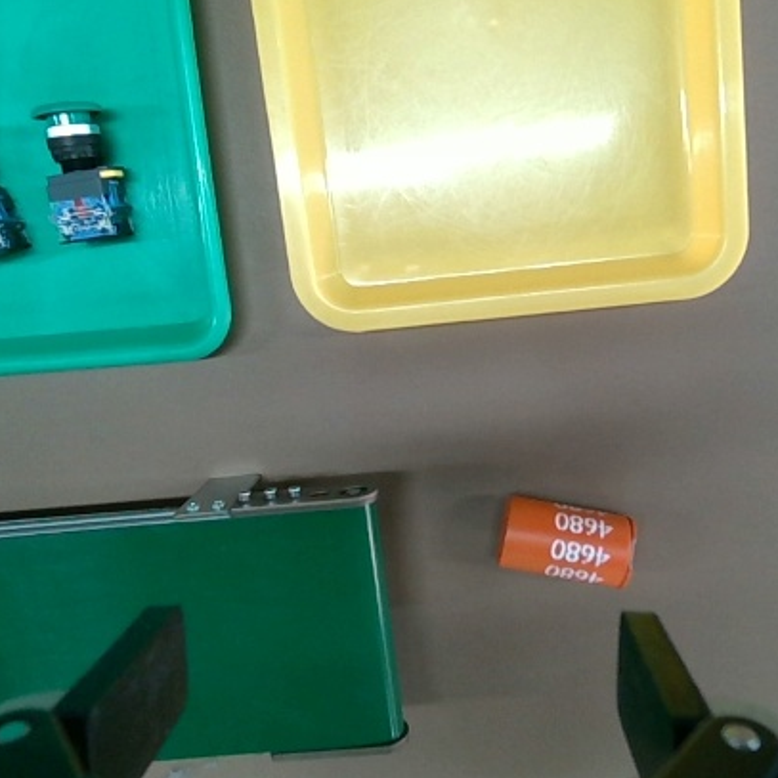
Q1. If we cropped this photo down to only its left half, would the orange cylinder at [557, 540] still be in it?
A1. no

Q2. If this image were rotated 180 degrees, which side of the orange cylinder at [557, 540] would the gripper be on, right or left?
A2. right

